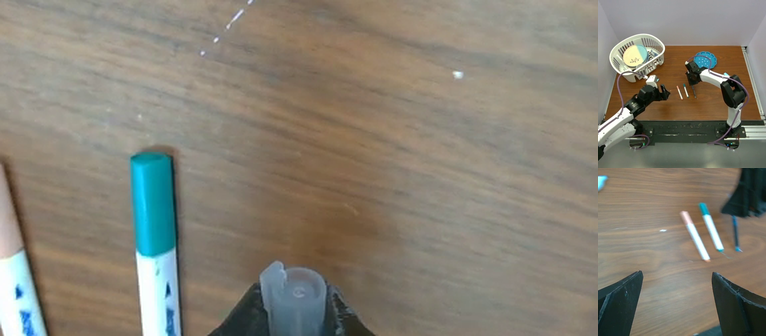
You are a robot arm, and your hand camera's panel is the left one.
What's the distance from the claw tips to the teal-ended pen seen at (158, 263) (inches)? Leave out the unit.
1.8
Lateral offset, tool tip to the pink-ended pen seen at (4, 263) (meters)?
left by 0.095
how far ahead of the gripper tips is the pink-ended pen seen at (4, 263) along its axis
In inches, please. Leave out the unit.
0.7
